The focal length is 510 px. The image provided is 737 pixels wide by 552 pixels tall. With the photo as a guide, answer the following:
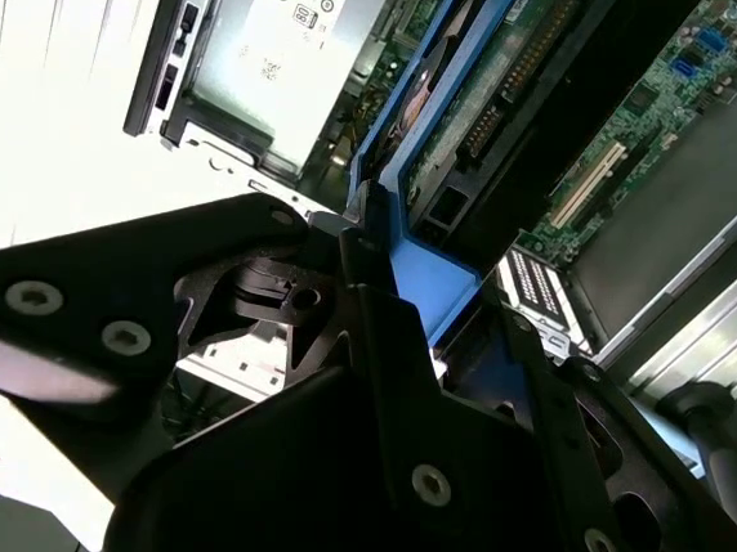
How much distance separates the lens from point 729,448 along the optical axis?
1.679 ft

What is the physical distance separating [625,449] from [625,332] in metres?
0.252

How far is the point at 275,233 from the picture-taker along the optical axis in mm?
104

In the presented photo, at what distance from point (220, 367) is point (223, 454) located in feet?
1.890

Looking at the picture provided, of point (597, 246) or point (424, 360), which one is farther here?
point (597, 246)

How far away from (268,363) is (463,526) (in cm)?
53.5

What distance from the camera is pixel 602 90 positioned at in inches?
4.54

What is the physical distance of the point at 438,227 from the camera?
0.138 metres

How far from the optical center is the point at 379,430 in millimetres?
70

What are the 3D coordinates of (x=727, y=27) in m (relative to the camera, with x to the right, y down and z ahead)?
(0.265, -0.183, 0.365)

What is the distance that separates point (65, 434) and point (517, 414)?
7.5 cm

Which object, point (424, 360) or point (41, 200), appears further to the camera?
point (41, 200)

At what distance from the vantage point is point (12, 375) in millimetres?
64

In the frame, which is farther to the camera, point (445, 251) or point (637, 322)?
point (637, 322)

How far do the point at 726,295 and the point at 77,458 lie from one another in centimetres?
58.6

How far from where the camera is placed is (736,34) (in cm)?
36.7

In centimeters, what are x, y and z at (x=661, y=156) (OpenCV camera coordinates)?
(24.5, -10.0, 41.7)

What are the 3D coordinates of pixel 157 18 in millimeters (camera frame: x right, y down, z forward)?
(-109, -133, 261)

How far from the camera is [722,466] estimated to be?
1.654 ft

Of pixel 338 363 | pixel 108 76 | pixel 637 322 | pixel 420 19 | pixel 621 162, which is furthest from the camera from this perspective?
pixel 108 76

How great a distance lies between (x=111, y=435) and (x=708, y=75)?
1.531ft

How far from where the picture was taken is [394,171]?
16.8 cm

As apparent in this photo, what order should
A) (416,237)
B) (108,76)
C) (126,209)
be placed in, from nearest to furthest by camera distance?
(416,237)
(108,76)
(126,209)
